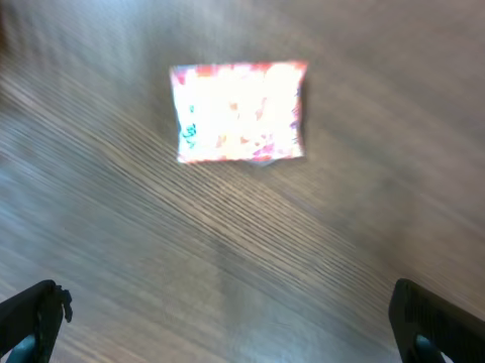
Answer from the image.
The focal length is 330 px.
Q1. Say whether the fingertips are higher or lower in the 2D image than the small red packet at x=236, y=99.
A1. Lower

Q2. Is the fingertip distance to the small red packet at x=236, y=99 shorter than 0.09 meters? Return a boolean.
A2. False

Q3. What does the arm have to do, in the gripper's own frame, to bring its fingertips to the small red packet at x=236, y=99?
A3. 0.007 meters to the right, 0.028 meters up, 0.139 meters forward

